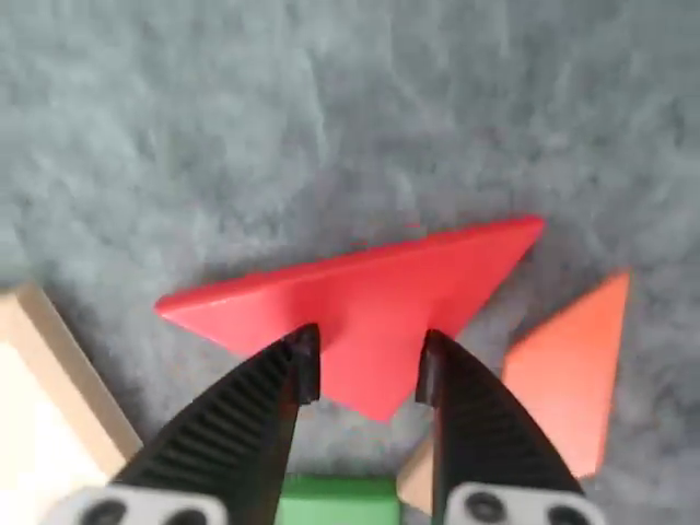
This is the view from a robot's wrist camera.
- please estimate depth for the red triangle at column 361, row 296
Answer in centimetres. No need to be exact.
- Around 12 cm
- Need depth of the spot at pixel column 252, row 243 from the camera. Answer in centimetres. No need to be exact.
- Around 12 cm
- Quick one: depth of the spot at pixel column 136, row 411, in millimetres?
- Around 142 mm
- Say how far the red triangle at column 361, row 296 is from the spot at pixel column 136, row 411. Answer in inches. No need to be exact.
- Around 3 in
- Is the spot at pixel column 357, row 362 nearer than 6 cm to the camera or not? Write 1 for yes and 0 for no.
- 0
